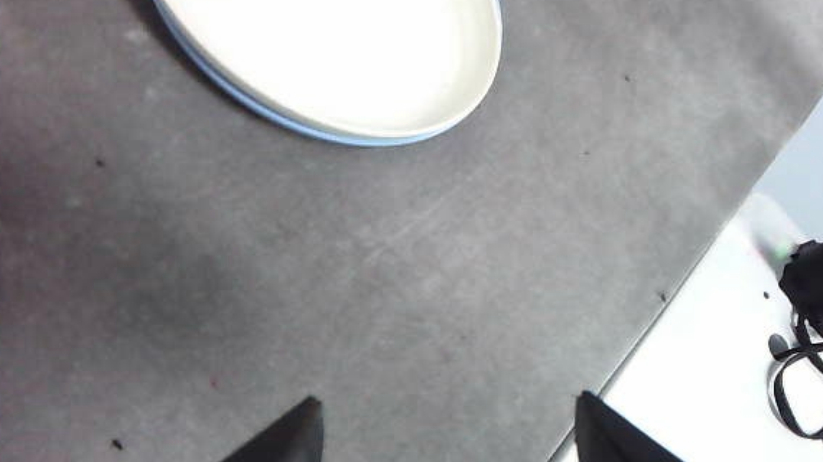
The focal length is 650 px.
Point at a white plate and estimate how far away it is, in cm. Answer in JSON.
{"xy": [327, 10], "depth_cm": 36.9}
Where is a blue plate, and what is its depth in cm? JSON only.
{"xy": [254, 106], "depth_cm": 32.2}
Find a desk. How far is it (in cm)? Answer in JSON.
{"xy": [413, 272], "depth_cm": 35.1}
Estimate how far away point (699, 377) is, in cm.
42.1
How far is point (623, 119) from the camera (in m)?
0.461
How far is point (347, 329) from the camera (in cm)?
32.5
